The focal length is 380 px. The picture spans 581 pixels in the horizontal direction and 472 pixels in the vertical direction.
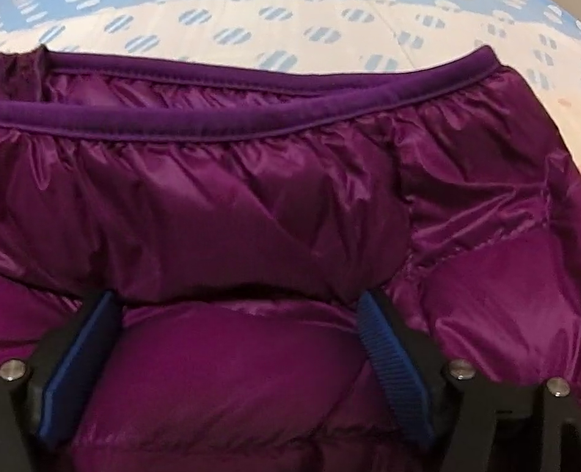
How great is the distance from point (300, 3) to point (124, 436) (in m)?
0.34

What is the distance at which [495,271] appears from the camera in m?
0.12

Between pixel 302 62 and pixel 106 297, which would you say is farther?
pixel 302 62

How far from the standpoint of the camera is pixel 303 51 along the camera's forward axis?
234mm

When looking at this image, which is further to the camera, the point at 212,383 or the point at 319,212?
the point at 319,212

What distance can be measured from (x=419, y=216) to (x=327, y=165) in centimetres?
4.1

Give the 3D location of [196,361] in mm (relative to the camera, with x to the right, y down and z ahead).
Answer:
(-24, 34, 92)

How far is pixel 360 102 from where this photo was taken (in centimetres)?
11.9

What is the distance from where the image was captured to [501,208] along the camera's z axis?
0.13 m

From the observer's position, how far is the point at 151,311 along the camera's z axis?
4.38 inches

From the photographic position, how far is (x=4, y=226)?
0.325 ft

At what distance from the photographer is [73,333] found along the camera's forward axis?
8.0 centimetres

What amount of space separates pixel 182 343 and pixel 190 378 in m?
0.01

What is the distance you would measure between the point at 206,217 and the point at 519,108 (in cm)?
13.1

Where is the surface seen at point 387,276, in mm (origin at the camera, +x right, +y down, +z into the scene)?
(34, 14, 126)

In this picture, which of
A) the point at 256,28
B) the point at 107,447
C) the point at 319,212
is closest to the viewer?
the point at 107,447

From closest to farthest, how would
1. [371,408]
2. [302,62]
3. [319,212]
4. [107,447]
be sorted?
[107,447] → [371,408] → [319,212] → [302,62]

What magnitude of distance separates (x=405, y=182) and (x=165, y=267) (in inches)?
3.28

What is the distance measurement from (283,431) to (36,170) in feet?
0.35

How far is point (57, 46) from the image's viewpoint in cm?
24.7

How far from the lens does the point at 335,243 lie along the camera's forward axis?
118mm

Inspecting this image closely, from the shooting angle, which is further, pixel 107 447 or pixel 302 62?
pixel 302 62

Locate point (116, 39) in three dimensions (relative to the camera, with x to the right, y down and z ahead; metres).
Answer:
(-0.137, -0.157, 0.247)
